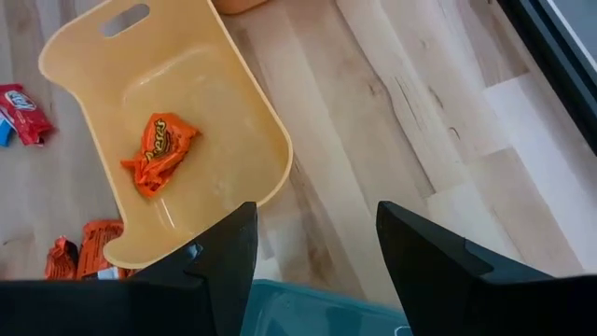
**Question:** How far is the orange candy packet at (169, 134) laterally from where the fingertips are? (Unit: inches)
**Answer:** 4.9 inches to the left.

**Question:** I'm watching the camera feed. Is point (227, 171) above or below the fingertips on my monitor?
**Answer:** Above.

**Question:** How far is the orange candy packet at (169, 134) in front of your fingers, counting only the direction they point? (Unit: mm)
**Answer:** 165 millimetres.

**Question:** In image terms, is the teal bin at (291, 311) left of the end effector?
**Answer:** Yes.

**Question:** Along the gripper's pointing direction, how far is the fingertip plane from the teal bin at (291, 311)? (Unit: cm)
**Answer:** 9.1 centimetres.

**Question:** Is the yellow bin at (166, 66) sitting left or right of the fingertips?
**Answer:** Left.

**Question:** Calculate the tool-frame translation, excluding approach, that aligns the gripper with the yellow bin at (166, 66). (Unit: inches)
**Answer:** 5.6 inches to the left; 1.7 inches up.

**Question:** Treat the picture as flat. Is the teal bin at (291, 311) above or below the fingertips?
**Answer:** Below.

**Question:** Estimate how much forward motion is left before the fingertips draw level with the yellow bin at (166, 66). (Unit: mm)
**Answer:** 226 millimetres.

